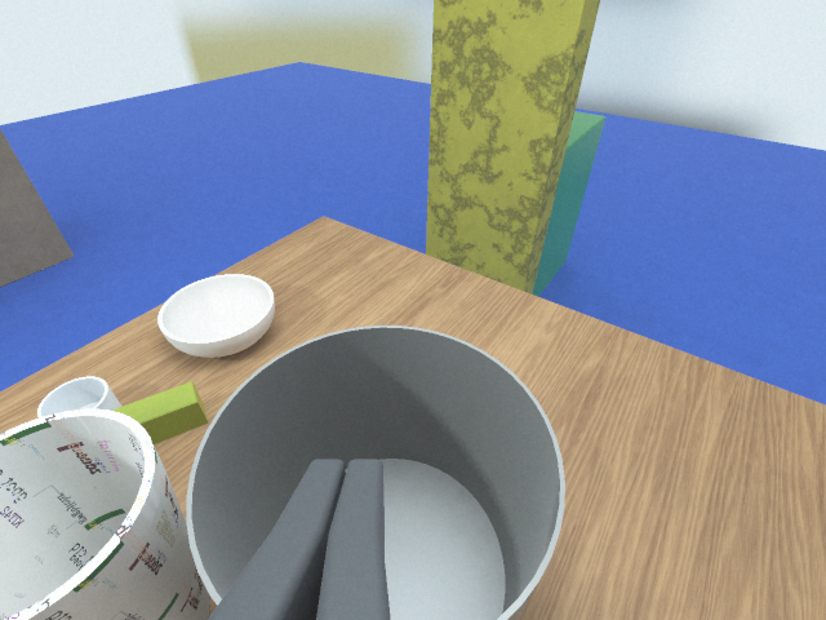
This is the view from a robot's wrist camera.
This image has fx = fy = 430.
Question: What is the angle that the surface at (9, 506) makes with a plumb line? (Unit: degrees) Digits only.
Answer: 6

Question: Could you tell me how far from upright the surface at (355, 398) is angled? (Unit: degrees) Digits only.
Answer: 1

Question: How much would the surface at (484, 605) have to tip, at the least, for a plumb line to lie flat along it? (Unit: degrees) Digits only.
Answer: 90

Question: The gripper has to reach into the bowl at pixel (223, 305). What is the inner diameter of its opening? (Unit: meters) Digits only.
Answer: 0.085

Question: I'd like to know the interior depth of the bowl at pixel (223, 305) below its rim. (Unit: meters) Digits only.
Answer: 0.029

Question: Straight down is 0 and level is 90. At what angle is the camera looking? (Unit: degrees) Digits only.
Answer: 50

